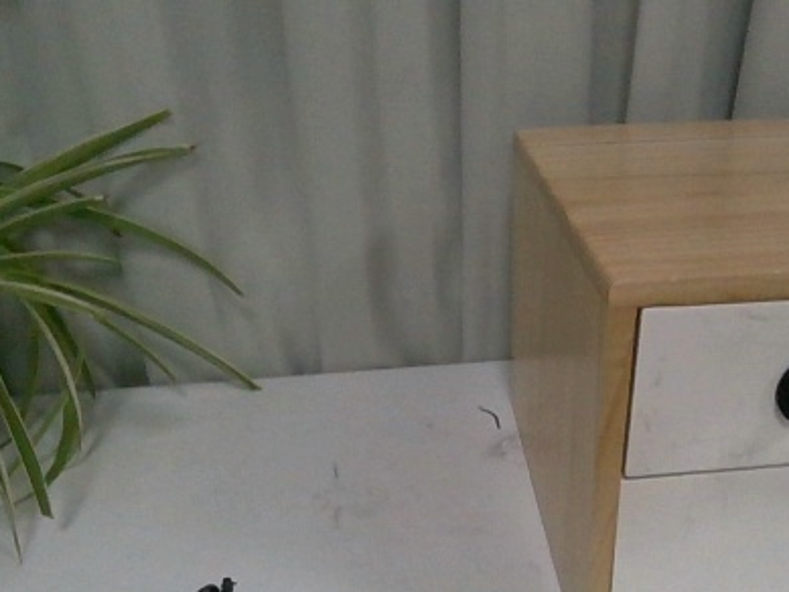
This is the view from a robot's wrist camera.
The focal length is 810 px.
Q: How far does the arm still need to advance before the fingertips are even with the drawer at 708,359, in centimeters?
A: 20.5
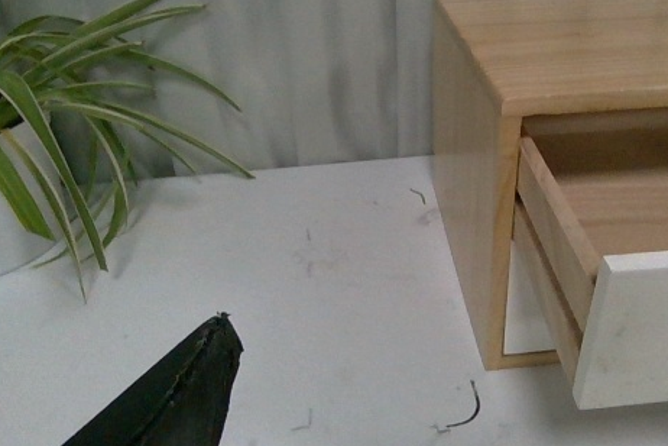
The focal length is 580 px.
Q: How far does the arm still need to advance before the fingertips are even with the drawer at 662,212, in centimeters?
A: 22.6
